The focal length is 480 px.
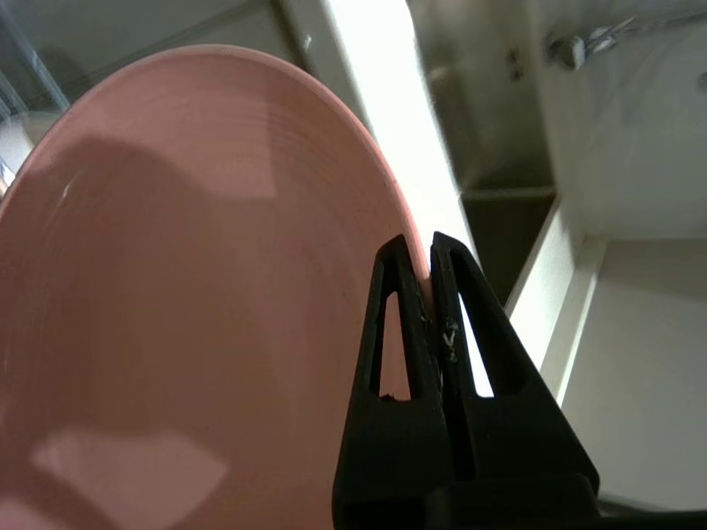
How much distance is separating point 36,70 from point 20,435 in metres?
0.49

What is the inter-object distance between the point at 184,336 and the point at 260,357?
36 mm

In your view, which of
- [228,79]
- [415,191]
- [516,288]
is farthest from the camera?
[516,288]

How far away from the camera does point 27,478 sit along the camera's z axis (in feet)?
0.62

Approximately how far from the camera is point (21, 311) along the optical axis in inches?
7.86

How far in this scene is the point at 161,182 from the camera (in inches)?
7.49

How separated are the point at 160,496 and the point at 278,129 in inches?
5.51

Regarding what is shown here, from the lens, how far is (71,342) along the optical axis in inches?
7.98

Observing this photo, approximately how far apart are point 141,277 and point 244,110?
0.267 ft

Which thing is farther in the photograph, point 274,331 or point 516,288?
point 516,288

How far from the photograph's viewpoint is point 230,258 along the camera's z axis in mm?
180

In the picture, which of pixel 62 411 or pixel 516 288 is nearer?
pixel 62 411

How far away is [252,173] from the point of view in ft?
0.56

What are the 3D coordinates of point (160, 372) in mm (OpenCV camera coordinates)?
(-74, 42, 193)

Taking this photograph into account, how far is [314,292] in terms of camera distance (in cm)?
16.0

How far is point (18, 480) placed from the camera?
187 mm

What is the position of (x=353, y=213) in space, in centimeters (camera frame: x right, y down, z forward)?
(0.0, -1.5, 14.4)
